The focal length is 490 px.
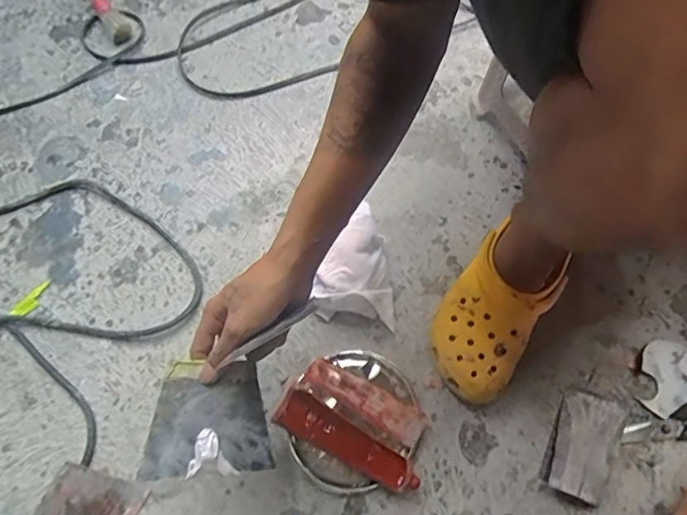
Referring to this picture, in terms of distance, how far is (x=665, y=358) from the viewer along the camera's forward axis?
58.5 cm

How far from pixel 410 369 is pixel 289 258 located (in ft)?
0.802

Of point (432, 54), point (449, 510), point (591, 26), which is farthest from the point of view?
point (449, 510)

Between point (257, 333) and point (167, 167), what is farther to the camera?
point (167, 167)

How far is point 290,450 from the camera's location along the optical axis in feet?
1.803

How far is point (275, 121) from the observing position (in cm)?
72.4

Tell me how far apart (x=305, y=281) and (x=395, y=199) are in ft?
0.896

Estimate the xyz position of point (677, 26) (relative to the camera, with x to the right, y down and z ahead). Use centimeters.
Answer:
(10.3, -7.1, 15.1)

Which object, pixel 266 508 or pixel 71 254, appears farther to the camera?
pixel 71 254

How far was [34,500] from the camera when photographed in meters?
0.526

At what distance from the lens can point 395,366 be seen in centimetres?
57.9

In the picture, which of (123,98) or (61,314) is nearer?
(61,314)

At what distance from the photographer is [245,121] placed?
723mm

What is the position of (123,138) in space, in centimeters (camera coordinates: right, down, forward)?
(-31.6, -17.1, 70.2)

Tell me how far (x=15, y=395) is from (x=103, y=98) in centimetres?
43.2

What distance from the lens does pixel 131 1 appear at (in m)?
0.807

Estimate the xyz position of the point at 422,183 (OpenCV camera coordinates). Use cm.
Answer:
(11.1, -10.4, 68.7)

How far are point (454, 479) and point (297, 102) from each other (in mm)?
552

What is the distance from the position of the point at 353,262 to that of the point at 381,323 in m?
0.084

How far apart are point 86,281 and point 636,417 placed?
0.685 metres

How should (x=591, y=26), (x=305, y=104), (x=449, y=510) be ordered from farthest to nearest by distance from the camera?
(x=305, y=104) > (x=449, y=510) > (x=591, y=26)

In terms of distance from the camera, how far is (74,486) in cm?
52.7

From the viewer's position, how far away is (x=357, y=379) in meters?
0.562
